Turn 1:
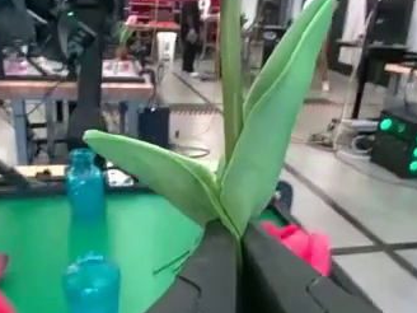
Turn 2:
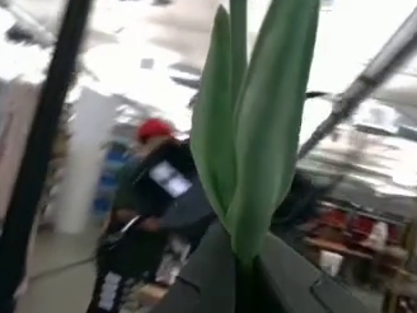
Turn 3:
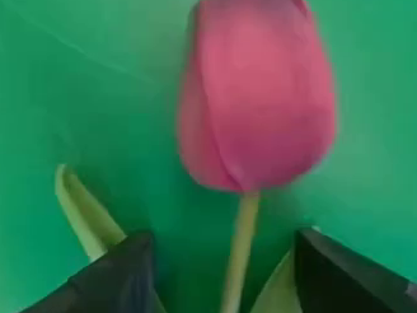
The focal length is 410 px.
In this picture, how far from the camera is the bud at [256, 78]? 8.6 cm
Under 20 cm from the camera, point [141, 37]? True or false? True
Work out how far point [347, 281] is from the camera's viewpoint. 8.1 cm
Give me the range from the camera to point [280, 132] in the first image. 11.1 cm
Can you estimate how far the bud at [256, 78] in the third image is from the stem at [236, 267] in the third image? 4.9 cm
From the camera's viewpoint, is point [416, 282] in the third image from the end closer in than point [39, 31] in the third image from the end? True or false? False
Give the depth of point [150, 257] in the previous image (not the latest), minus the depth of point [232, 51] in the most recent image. 192.0 cm
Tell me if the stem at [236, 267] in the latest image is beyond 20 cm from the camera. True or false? False
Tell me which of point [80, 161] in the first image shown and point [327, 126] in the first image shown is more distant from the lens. Point [327, 126] in the first image shown
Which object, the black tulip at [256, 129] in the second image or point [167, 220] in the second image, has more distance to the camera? Point [167, 220] in the second image
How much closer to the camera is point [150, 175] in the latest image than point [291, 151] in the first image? 385.6 cm
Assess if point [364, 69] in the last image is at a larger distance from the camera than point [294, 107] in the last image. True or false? True
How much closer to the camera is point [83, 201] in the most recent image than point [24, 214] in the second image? 48.0 cm
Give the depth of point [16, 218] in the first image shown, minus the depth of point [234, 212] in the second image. 66.2 cm
